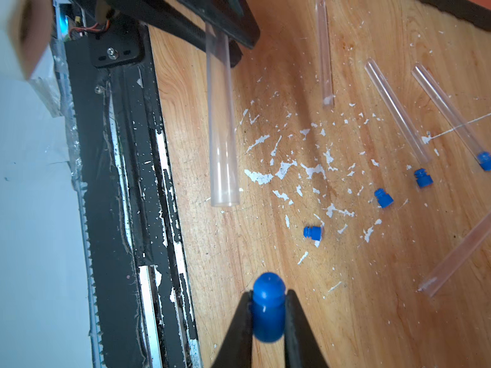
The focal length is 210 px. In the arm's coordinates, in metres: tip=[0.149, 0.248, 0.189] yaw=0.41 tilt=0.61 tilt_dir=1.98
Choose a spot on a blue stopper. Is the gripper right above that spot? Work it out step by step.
Blue stopper: at (268, 308)
Where the gripper would land: (270, 302)
Gap right in the image ≈ -0.001 m
Gap up in the image ≈ 0.003 m
Image right, in the arm's axes = (cos(yaw), sin(yaw)) = (cos(0.41), sin(0.41)) = (0.917, 0.399)
Image up, in the arm's axes = (-sin(yaw), cos(yaw)) = (-0.399, 0.917)
Move = gap right · image right + gap up · image up = -0.001 · (0.917, 0.399) + 0.003 · (-0.399, 0.917) = (-0.002, 0.002) m
Goal = tip + move = (0.149, 0.248) + (-0.002, 0.002) = (0.147, 0.250) m
Length of the move = √((-0.002)² + 0.002²) = 0.003 m
Lined up (within 0.02 m)? 0.003 < 0.02, so yes
